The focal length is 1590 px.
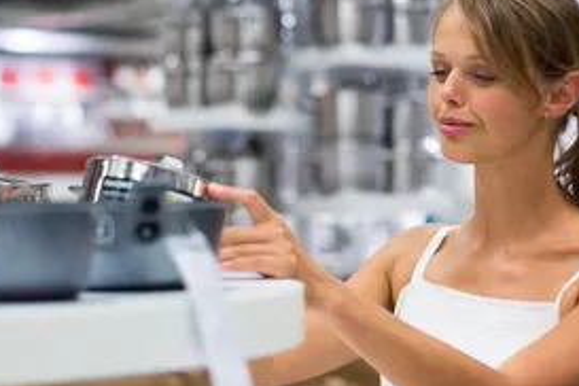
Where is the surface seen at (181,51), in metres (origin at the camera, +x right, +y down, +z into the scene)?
(-0.42, -0.55, 6.16)

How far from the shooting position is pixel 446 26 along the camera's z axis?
2.32 metres

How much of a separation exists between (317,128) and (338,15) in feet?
1.46

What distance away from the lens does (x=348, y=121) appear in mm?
5978

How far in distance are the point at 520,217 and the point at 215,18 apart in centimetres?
373

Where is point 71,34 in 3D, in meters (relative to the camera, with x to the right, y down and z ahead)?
(-2.42, -1.76, 17.51)

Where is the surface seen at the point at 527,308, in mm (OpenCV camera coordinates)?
(348, 170, 2362)

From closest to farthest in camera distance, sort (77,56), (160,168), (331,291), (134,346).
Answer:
(134,346), (160,168), (331,291), (77,56)

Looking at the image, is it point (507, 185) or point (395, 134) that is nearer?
point (507, 185)

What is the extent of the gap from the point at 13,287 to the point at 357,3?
4.84 meters

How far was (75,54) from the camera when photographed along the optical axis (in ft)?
58.1

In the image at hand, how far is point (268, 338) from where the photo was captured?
1309mm

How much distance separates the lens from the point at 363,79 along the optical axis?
6354mm

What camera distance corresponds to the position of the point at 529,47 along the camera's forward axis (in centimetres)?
229

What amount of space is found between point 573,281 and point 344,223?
4220mm

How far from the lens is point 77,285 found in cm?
123

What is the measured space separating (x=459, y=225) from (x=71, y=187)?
3.20 ft

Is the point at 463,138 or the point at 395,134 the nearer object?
the point at 463,138

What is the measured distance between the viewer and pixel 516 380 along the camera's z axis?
2144 mm

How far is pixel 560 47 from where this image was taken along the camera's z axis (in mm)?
2326

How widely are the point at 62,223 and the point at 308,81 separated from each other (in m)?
5.31

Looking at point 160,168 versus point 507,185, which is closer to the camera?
point 160,168

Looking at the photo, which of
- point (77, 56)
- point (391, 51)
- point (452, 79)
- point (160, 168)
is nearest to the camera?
point (160, 168)
